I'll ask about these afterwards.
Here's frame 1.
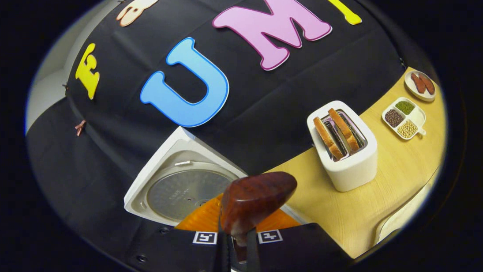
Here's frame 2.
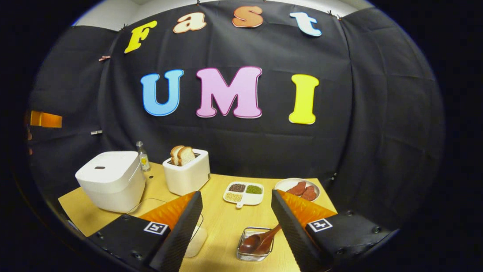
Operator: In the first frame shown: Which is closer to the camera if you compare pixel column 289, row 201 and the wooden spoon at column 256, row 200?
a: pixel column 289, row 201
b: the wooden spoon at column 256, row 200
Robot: b
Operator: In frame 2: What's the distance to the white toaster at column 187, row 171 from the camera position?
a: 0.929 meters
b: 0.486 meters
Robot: b
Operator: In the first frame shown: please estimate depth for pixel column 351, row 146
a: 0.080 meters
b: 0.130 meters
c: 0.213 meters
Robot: c
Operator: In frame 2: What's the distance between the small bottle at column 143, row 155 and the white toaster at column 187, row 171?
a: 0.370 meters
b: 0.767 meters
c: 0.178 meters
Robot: a
